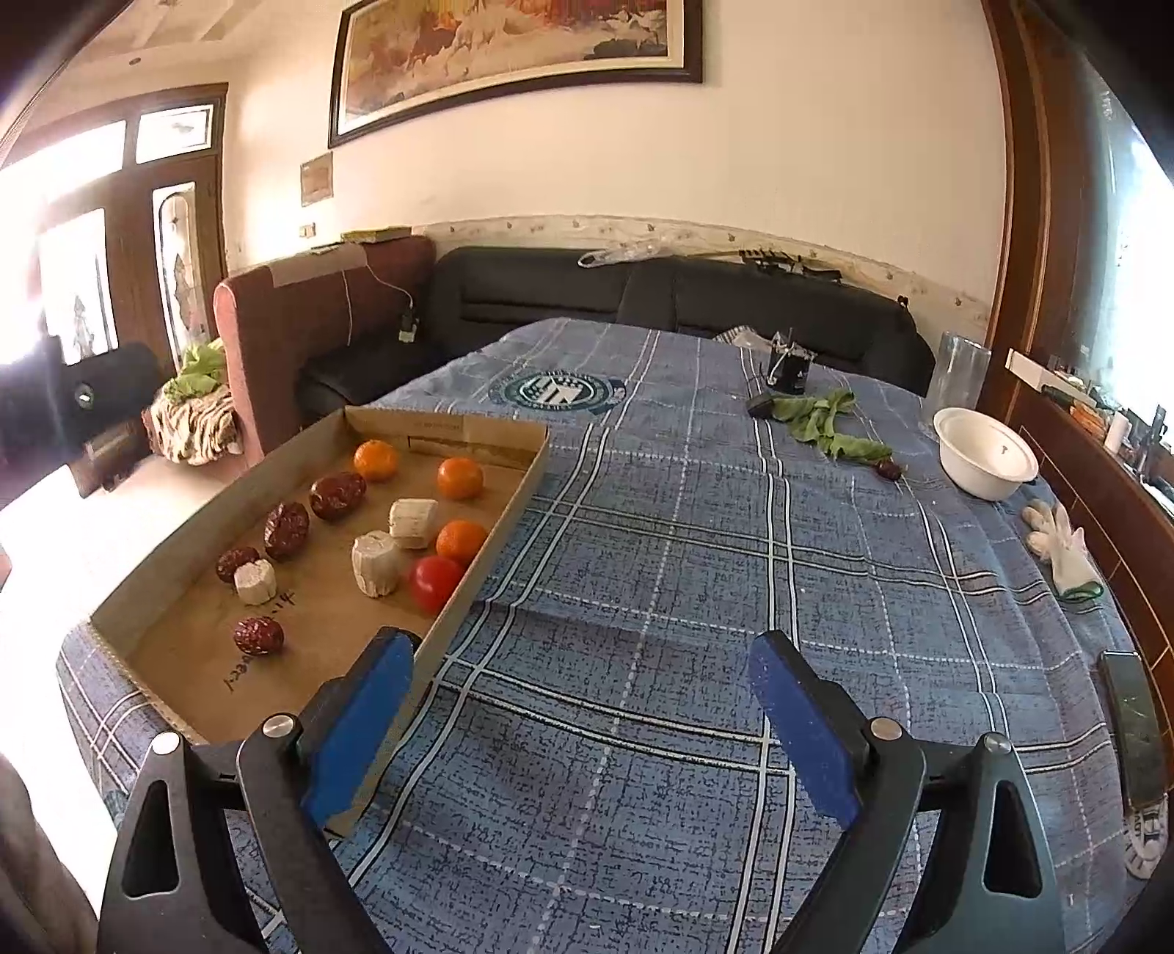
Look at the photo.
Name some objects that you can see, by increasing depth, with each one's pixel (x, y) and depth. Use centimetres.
- dried red date: [259, 635]; 17.9 cm
- white cylindrical food piece: [255, 584]; 20.5 cm
- dried red date: [227, 564]; 21.6 cm
- white cylindrical food piece: [376, 558]; 21.7 cm
- red tomato: [433, 579]; 21.9 cm
- dried red date: [287, 526]; 24.4 cm
- white cylindrical food piece: [412, 522]; 25.5 cm
- dried red date: [332, 497]; 27.4 cm
- green leafy vegetable: [809, 420]; 45.7 cm
- black leather sofa: [476, 295]; 152.5 cm

